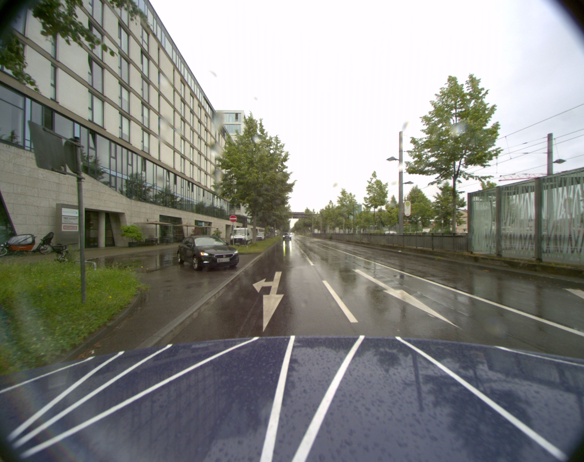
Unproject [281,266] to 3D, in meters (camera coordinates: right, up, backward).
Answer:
(-0.54, -1.58, -9.61)

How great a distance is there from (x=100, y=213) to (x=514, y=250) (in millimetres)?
28094

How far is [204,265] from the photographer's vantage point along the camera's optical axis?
7916mm

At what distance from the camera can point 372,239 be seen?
760 inches

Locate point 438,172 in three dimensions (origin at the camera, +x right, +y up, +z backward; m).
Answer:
(7.71, 3.20, -10.88)

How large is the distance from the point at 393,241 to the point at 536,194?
30.3 ft

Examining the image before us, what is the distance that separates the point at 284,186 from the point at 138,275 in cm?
1548

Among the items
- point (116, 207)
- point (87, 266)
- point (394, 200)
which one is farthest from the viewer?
point (394, 200)

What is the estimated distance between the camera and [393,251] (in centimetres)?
1438

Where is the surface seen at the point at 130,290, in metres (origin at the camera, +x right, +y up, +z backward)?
(-4.26, -1.48, -5.35)

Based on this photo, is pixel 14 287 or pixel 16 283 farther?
pixel 16 283

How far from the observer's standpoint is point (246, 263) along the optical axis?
1102 centimetres

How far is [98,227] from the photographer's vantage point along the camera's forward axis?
18768mm

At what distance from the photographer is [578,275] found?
5403 millimetres

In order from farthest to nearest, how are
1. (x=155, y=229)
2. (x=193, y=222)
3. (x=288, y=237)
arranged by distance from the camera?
1. (x=288, y=237)
2. (x=193, y=222)
3. (x=155, y=229)

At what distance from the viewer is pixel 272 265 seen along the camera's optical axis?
10168 mm

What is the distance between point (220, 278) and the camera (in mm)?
7595

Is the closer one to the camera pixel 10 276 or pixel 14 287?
pixel 14 287

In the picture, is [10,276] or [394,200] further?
[394,200]

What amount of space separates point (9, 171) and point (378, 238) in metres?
25.2

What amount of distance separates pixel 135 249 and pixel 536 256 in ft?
83.6

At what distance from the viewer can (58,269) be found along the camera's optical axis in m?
6.60

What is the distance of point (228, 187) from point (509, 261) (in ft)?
62.6
